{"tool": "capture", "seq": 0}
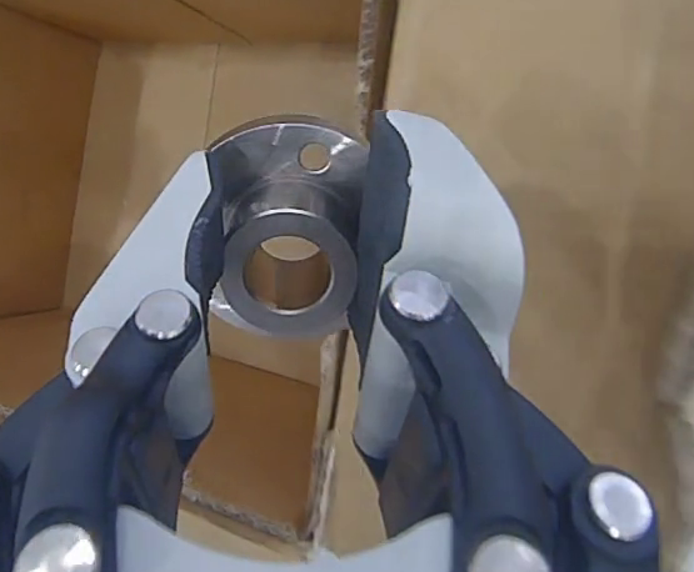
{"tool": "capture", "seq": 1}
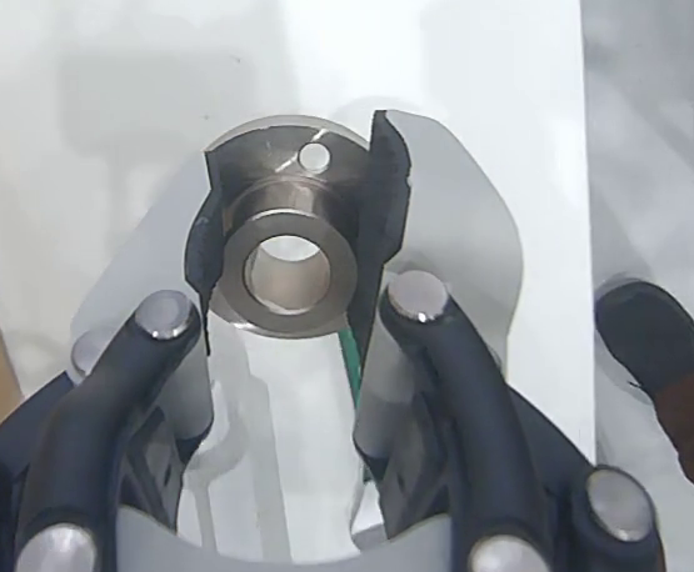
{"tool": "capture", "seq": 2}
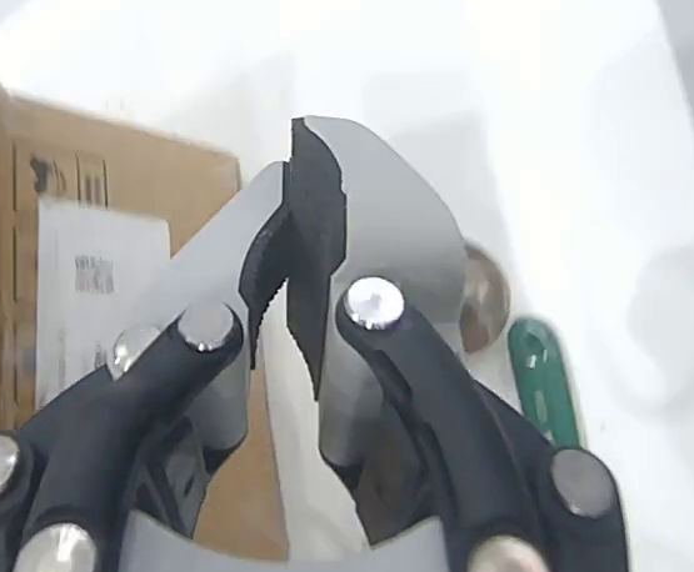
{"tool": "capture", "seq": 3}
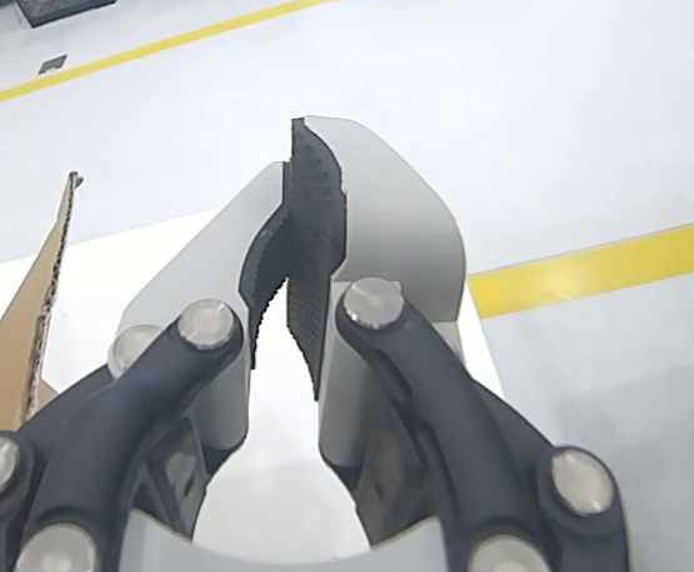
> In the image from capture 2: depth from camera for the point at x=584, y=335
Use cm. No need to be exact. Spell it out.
twenty-seven centimetres
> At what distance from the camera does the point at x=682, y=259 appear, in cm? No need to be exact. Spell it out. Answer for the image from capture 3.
one hundred twelve centimetres
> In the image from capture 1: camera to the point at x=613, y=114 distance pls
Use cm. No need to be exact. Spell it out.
seventy-six centimetres
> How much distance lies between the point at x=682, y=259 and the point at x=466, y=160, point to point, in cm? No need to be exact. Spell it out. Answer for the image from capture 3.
forty-nine centimetres
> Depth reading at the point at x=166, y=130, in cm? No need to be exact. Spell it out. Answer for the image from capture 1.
twenty centimetres
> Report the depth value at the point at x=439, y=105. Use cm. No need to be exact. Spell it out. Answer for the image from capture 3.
one hundred fifty-five centimetres
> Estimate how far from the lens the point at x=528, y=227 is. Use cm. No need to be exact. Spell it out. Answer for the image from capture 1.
twenty centimetres
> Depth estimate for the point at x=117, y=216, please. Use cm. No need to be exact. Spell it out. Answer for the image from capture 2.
twenty-eight centimetres
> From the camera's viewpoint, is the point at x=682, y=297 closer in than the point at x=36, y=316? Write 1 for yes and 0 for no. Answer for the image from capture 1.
0
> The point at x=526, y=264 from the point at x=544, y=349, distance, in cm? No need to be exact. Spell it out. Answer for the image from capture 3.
eighteen centimetres
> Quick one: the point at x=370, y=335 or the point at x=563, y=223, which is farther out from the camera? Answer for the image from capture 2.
the point at x=563, y=223
